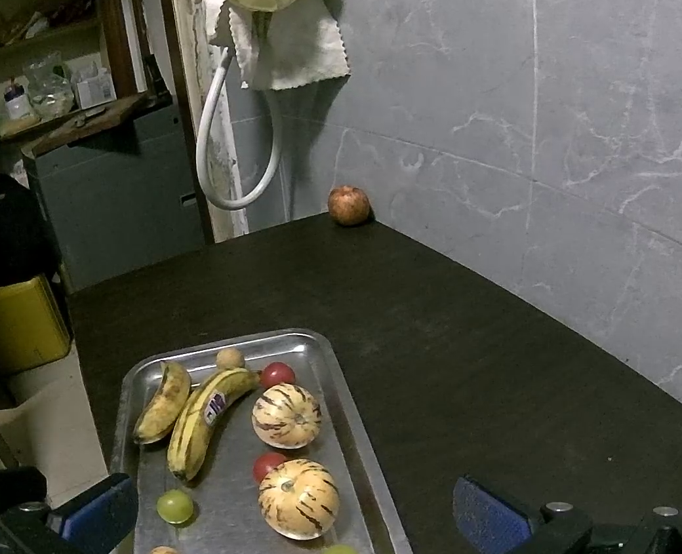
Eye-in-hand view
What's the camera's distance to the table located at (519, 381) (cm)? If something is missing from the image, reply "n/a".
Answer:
43.4 cm.
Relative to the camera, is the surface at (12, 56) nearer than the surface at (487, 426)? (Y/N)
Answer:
N.
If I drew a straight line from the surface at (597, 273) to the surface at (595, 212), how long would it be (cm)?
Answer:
6.4 cm.
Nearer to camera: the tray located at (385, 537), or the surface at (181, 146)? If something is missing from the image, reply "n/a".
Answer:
The tray located at (385, 537).
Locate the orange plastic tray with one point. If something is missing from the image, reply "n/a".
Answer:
n/a
